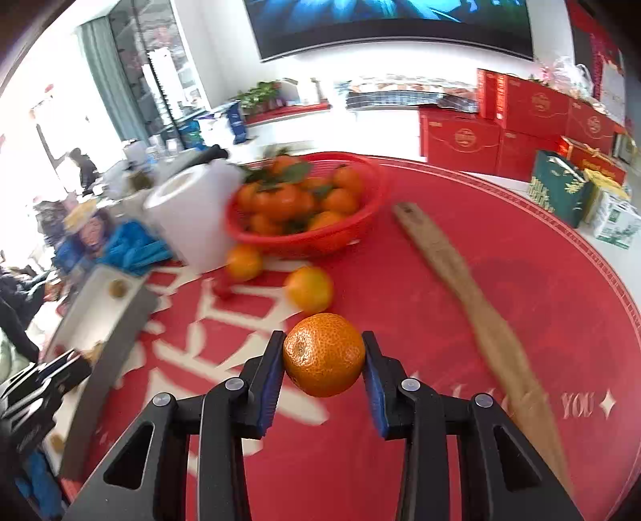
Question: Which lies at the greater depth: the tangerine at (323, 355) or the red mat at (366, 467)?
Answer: The red mat.

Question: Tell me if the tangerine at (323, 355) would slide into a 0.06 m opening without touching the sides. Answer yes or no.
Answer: Yes.

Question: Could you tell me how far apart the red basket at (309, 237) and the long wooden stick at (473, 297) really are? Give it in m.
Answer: About 0.136 m.

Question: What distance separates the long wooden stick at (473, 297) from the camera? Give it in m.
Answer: About 0.166 m.

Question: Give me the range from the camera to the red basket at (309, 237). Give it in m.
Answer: About 0.183 m.

